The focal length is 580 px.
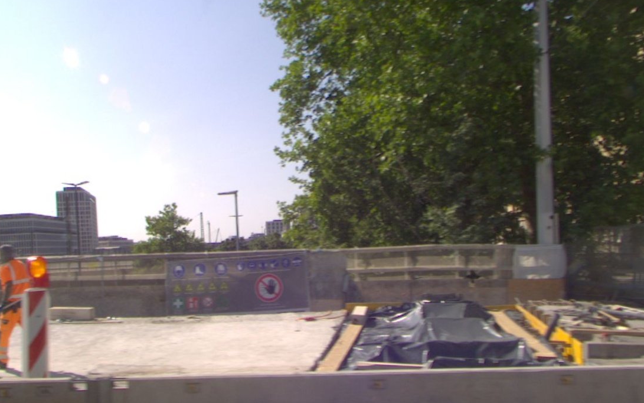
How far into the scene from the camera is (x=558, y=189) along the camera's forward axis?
15647mm

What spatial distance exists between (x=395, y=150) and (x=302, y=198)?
414cm

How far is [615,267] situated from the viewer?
53.2 feet

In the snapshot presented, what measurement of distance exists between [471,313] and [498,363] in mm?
4536

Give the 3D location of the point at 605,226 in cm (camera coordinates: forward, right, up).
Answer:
(1653, 758, -69)

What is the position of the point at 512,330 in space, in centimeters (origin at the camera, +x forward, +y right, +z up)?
(994, 315, -208)

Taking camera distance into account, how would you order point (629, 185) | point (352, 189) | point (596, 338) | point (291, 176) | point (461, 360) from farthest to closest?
point (291, 176), point (352, 189), point (629, 185), point (596, 338), point (461, 360)

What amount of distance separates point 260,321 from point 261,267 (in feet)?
7.70

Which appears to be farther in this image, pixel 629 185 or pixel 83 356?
pixel 629 185

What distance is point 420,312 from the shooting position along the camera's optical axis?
11183mm

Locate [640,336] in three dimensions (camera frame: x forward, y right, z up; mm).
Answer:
(8865, 4625, -1911)

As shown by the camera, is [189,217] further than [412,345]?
Yes

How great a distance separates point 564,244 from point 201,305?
1019 cm

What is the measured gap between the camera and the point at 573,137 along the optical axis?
18412mm

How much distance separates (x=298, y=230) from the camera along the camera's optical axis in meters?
20.3

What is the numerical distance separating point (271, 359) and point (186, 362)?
49.7 inches

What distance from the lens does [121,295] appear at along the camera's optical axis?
13692mm

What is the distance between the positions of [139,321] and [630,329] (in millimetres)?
9045

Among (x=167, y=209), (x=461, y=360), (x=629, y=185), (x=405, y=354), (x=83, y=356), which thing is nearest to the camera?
(x=461, y=360)

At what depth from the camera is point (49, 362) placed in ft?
17.7

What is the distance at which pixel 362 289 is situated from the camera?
46.8 feet

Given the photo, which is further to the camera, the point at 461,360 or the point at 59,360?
the point at 59,360

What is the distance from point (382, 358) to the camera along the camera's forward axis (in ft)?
25.3
